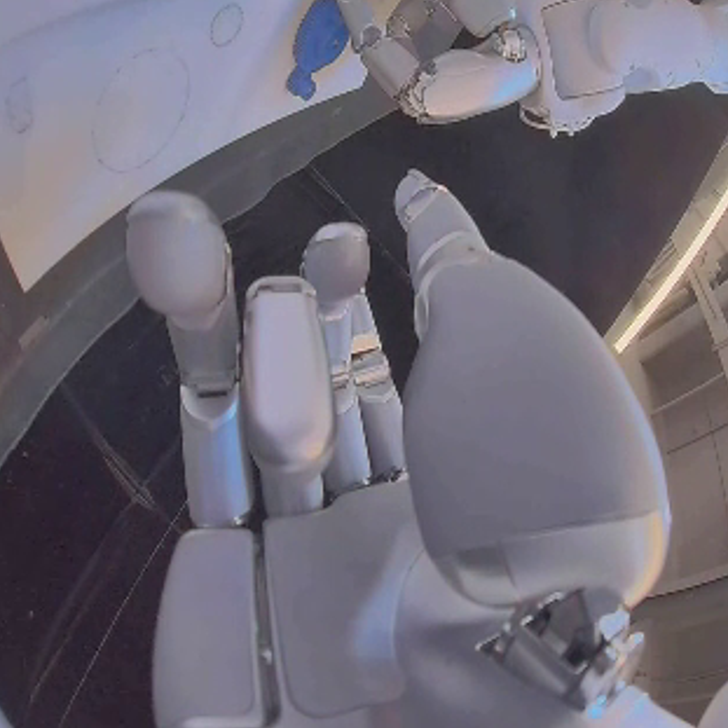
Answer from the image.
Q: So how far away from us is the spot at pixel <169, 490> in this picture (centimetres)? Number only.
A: 67.6
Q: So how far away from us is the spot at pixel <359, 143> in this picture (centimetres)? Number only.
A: 85.7
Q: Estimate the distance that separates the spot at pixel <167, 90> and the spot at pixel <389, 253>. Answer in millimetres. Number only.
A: 816
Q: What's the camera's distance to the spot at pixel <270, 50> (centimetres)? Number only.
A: 18.2
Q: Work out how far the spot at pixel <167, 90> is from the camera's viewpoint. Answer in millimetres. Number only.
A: 139
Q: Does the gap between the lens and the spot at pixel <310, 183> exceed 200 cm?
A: no
